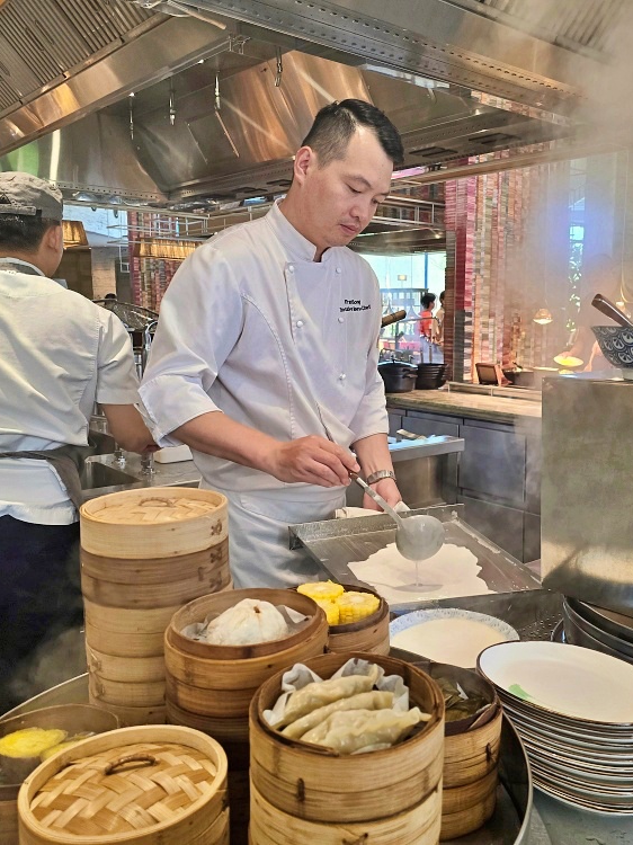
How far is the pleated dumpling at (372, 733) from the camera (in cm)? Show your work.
Edges: (308, 731), (419, 727)
True span ≈ 8.9 cm
Span in pixels = √((419 − 308)² + (731 − 727)²) = 111 px
Focal length ≈ 710 px
Distance = focal length × true span / span in pixels = 710 × 8.9 / 111 = 56.9 cm
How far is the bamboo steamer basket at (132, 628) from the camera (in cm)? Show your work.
Edges: (84, 601), (179, 609)
True span ≈ 10.5 cm
Span in pixels = √((179 − 84)² + (609 − 601)²) = 95 px
Distance = focal length × true span / span in pixels = 710 × 10.5 / 95 = 78.5 cm
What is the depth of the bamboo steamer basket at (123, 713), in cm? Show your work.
Edges: (89, 703), (165, 706)
True span ≈ 8.5 cm
Span in pixels = √((165 − 89)² + (706 − 703)²) = 76 px
Distance = focal length × true span / span in pixels = 710 × 8.5 / 76 = 79.4 cm
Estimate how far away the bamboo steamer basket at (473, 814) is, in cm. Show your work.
Edges: (441, 816), (492, 816)
True span ≈ 5.3 cm
Span in pixels = 492 − 441 = 51 px
Distance = focal length × true span / span in pixels = 710 × 5.3 / 51 = 73.8 cm
